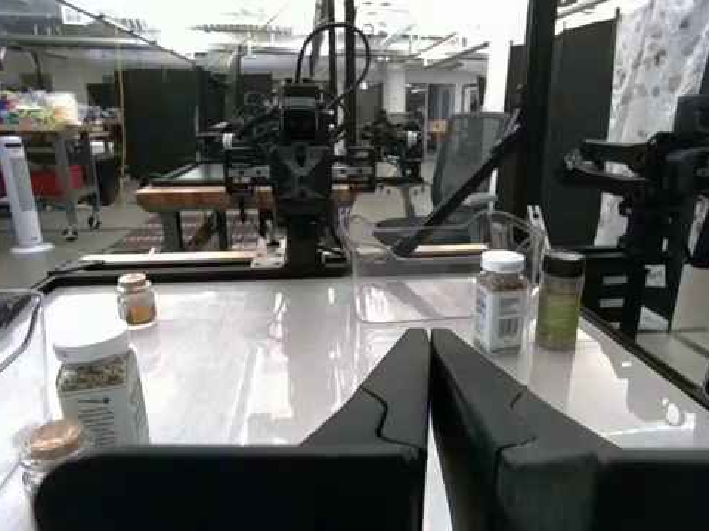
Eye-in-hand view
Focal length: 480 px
Query: What is the distance between the camera and the spot at (327, 124)?
Result: 0.62 m, roughly.
Query: Tell me whether the spot at (279, 443) is closer to the camera than the spot at (220, 193).
Result: Yes
Query: I want to know how far the spot at (594, 379) is from the camera.
Result: Maybe 0.46 m.
Query: How far is it from the spot at (220, 193) over to the spot at (464, 49)?
Result: I'd say 3.05 m.
Query: How far into the scene is the spot at (483, 74), counting from the camera?
Result: 4.05 m from the camera.
Query: Please tell me the depth of the spot at (281, 37) as seen from the camera.
Result: Approximately 4.29 m.
Query: Judge whether the spot at (464, 49) lies more than 9 m away from the camera.
Result: No
